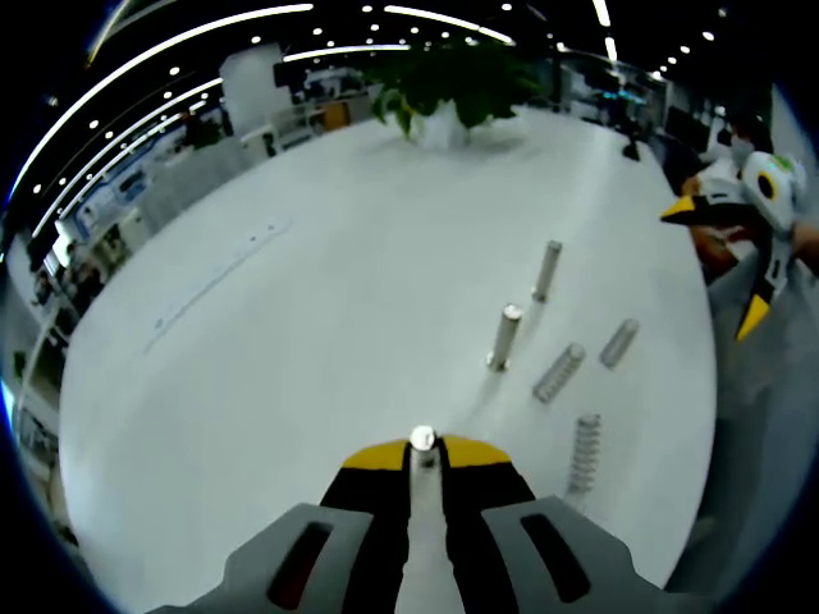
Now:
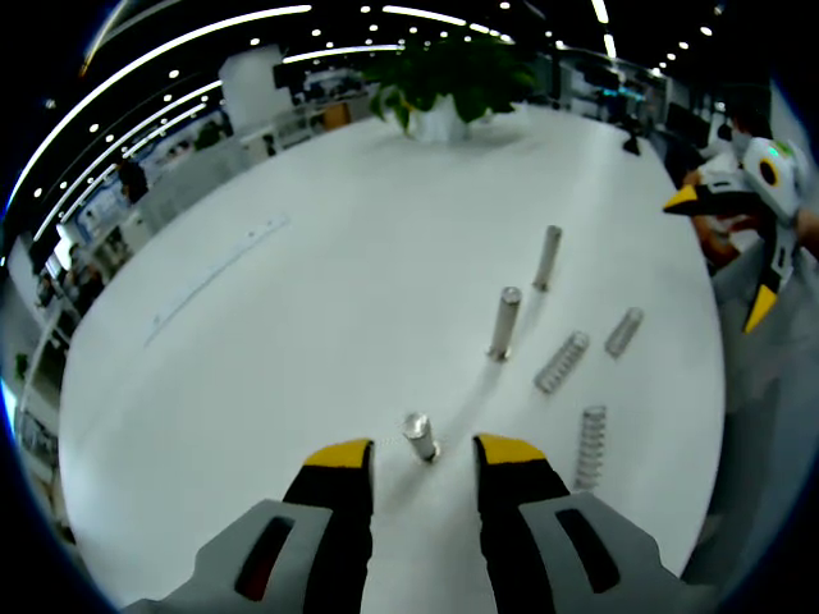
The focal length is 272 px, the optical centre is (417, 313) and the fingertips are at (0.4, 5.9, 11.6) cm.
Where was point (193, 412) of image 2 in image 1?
[198, 418]
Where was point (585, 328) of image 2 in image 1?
[582, 339]
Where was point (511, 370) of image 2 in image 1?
[510, 380]
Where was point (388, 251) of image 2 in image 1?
[390, 259]
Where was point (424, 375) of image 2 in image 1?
[425, 385]
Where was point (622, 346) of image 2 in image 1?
[617, 356]
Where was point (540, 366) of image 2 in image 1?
[538, 376]
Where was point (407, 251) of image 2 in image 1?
[409, 260]
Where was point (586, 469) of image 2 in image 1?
[581, 474]
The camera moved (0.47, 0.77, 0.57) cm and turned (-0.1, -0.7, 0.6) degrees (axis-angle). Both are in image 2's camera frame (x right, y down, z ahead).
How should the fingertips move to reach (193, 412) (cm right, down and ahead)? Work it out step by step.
Match in image 1: (198, 418)
Lens distortion: too large to triangulate
Depth by eye ≈ 16.5 cm
Right of the camera ≈ -19.5 cm
Down from the camera ≈ 8.7 cm
Offset = (right, down, depth) − fingertips = (-19.5, 8.7, 16.5) − (0.4, 5.9, 11.6) = (-19.9, 2.8, 4.9) cm
Would the fingertips close on that exact spot? no
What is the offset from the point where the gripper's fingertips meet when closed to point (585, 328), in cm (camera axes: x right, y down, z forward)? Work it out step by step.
Match in image 1: (582, 339)
Lens distortion: too large to triangulate
Depth by eye ≈ 18.5 cm
Right of the camera ≈ 13.3 cm
Down from the camera ≈ 1.2 cm
Offset = (right, down, depth) − fingertips = (13.3, 1.2, 18.5) − (0.4, 5.9, 11.6) = (12.9, -4.7, 6.9) cm
Would the fingertips close on that exact spot? no
